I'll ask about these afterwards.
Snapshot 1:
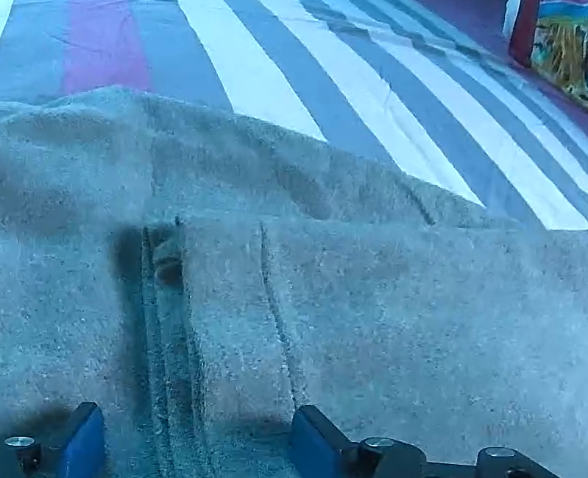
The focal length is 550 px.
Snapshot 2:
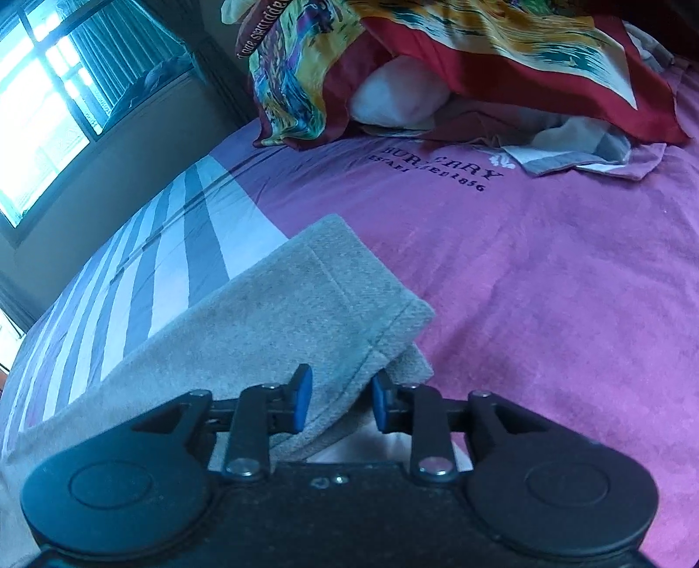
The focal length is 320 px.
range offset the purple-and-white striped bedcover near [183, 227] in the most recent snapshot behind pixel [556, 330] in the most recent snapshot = 0.357 meters
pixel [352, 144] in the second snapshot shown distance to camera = 0.399 meters
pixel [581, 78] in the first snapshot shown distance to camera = 0.776 meters
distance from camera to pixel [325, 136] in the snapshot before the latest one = 0.357 meters
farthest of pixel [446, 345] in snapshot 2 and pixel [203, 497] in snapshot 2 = pixel [446, 345] in snapshot 2
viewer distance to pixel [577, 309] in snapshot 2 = 0.127 meters
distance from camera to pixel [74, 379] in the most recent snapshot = 0.335 meters
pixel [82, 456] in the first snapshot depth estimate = 0.106 meters
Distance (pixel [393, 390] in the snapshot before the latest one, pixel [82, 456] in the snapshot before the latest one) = 0.116 meters
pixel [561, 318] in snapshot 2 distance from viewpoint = 0.129 meters
